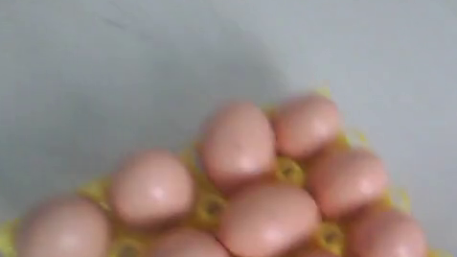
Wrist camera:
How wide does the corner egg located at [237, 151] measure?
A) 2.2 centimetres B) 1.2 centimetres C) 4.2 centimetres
C
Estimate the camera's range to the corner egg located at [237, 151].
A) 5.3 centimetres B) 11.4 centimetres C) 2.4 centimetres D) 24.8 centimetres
D
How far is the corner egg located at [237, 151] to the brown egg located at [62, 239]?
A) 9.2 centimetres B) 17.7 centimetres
A
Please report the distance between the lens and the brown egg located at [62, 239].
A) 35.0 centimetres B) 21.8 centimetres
B
